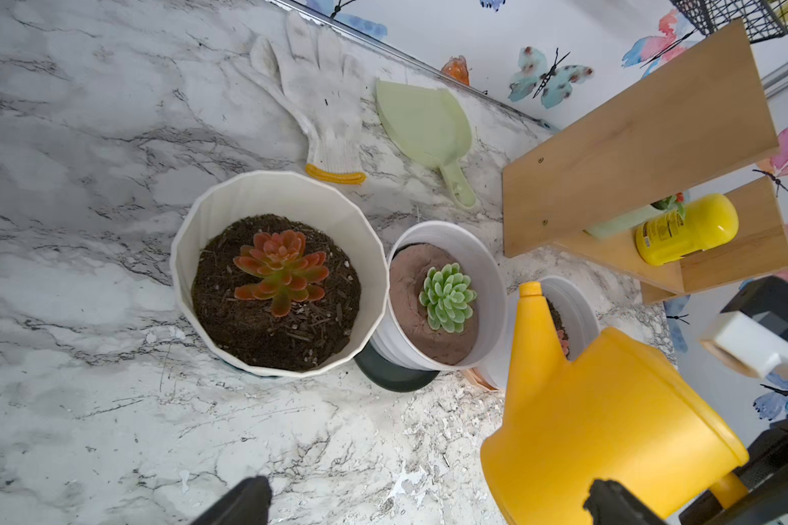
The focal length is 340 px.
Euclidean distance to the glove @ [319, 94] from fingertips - 44.8 cm.
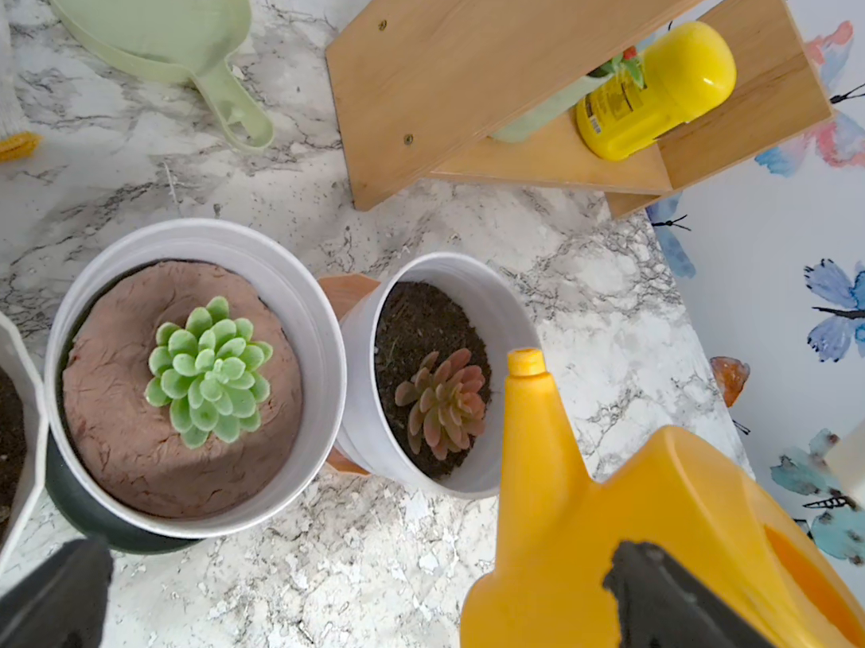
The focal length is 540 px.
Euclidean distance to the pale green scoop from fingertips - 41.5 cm.
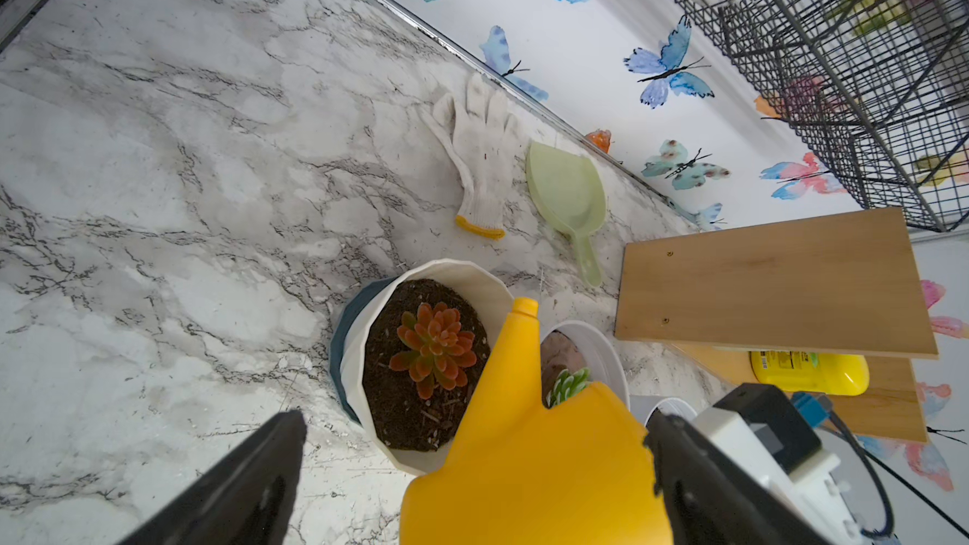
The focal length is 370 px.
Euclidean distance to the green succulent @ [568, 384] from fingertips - 25.9 cm.
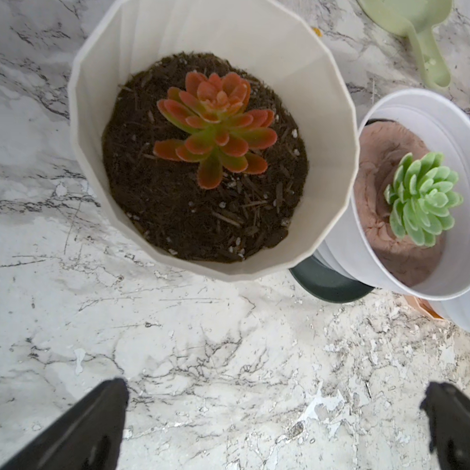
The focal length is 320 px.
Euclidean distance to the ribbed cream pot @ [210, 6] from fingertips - 17.5 cm.
